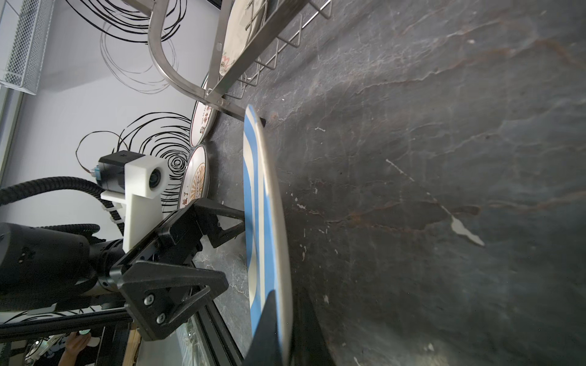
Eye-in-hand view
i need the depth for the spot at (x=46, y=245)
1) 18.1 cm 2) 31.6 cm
1)
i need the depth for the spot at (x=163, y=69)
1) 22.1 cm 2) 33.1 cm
1)
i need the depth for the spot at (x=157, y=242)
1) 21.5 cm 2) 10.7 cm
1)
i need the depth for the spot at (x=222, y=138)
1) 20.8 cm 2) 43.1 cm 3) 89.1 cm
2)
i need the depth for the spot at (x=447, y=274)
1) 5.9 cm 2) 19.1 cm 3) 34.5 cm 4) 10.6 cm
4)
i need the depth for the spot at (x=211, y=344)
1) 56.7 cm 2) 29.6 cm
2)
